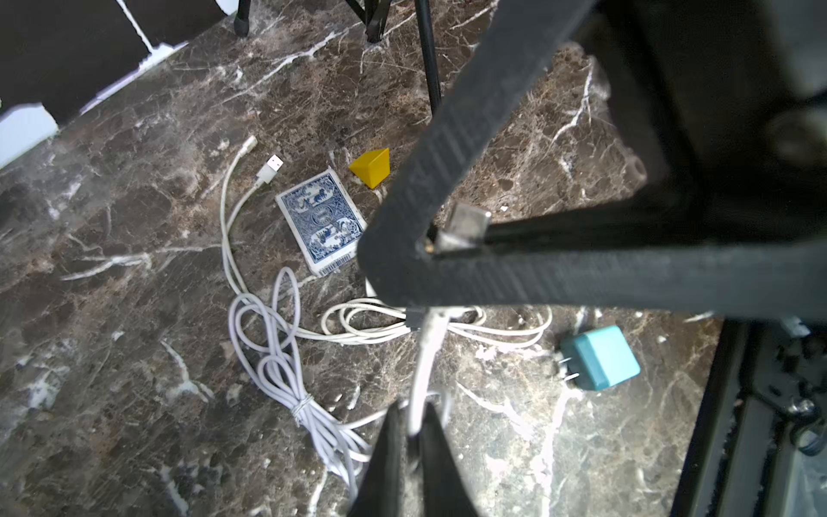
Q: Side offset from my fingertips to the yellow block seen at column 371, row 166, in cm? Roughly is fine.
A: left by 3 centimetres
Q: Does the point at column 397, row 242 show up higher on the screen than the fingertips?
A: yes
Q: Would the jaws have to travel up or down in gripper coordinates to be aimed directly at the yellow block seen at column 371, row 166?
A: up
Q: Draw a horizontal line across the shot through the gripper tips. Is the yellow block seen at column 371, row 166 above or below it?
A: above
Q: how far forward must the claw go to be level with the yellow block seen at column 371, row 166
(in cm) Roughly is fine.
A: about 24 centimetres
